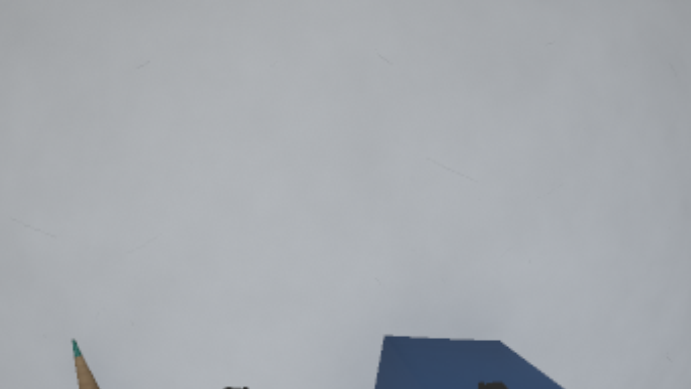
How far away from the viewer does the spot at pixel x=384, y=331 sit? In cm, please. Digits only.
19.6
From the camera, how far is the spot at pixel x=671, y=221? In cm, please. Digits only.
22.5
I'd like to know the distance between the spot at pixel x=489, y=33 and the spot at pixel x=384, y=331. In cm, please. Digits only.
14.8
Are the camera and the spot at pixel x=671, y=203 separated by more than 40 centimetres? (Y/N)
N
